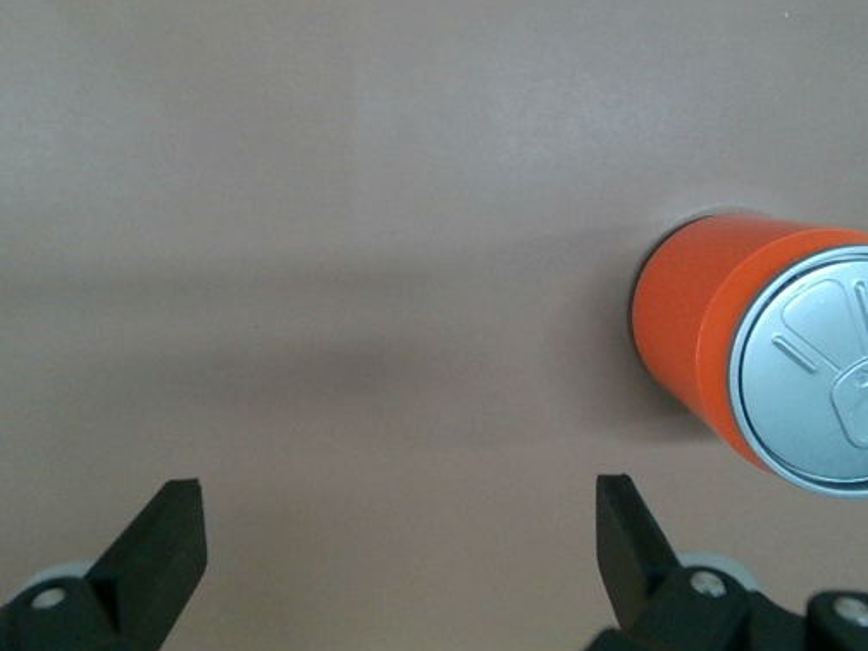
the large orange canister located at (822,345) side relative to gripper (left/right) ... right
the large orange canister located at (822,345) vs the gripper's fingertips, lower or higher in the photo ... higher
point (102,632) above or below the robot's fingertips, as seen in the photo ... below
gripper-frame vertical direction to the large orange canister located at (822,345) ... down
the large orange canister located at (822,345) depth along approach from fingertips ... 260 mm
